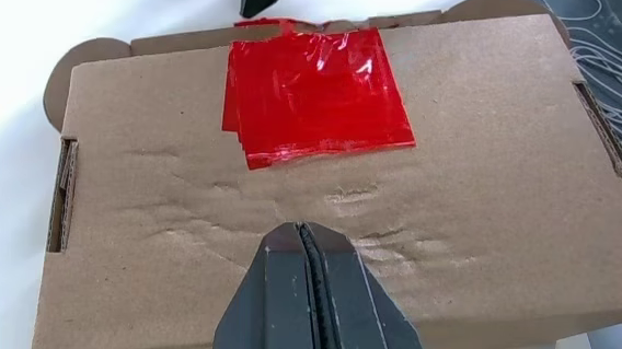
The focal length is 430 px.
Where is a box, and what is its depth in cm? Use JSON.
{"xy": [196, 243], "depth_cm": 11.0}
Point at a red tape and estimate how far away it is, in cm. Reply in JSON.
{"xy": [315, 94], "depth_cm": 12.8}
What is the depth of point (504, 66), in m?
0.130
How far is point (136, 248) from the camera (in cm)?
11.0
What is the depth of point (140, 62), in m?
0.140
